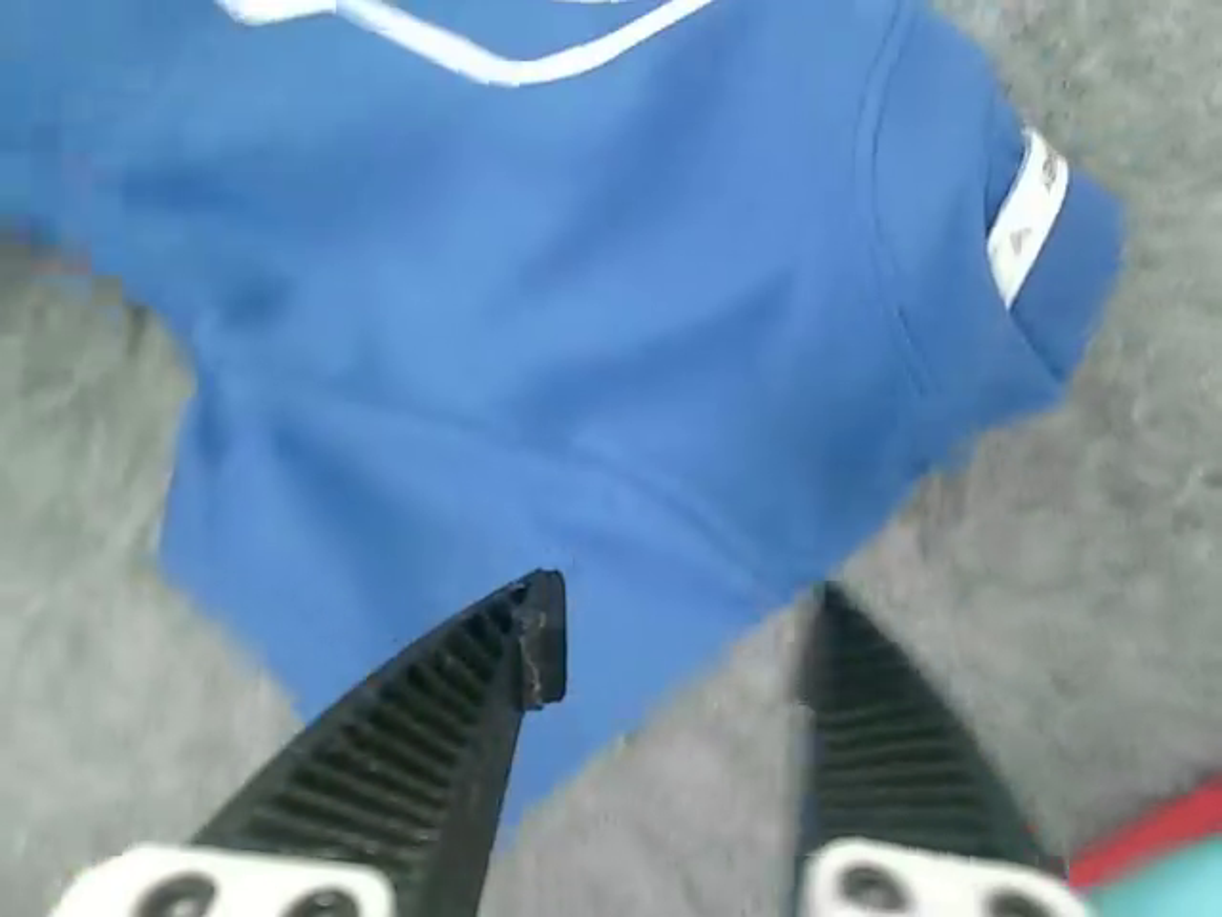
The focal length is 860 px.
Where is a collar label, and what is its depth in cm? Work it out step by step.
Pixel: (1028, 213)
Opposite edges: (1000, 297), (1050, 146)
Size in the image = √((1050 - 1000)² + (297 - 146)²) = 159 px
Actual size ≈ 3.6 cm
Depth = focal length × actual size / size in the image = 860 × 3.6 / 159 = 19.5 cm
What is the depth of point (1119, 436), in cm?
22.3
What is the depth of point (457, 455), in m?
0.211
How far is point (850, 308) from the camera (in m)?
0.205
